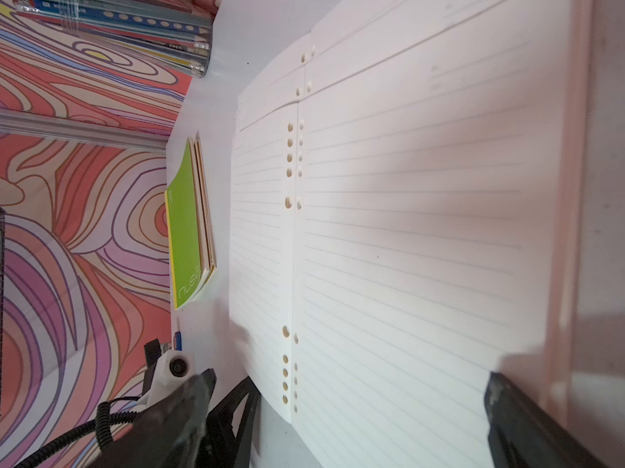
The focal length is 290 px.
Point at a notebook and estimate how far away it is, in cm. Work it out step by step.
Pixel: (192, 254)
Endpoints: (184, 152), (195, 299)
Size in pixels = sqrt((195 - 184)**2 + (299 - 152)**2) = 147 px
Real size ~ 23.5 cm
Distance = focal length * real size / size in pixels = 290 * 23.5 / 147 = 46.4 cm
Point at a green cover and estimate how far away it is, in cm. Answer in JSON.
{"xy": [180, 197], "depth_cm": 48.1}
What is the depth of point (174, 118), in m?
0.706
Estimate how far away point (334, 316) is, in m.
0.170
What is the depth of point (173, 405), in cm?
7.9
